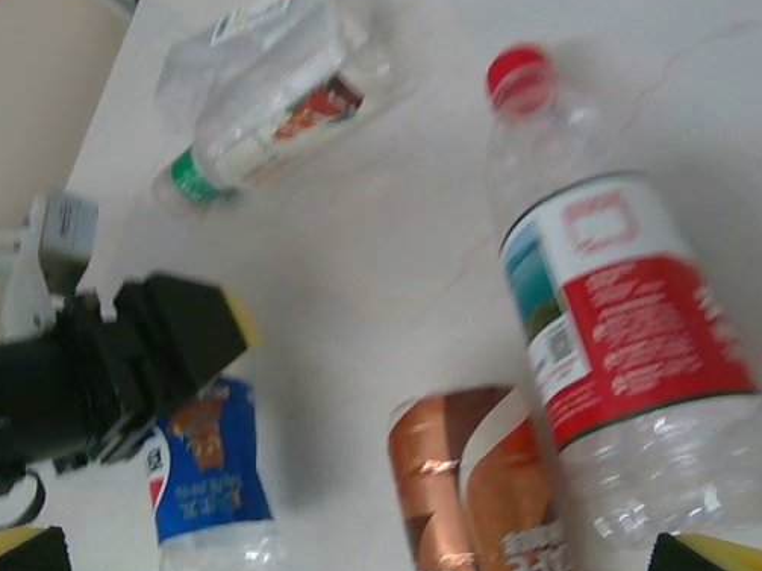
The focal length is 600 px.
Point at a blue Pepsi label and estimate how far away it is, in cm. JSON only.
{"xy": [199, 452], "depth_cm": 27.2}
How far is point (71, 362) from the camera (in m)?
0.252
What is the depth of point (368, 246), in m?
0.361
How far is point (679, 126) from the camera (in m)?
0.265
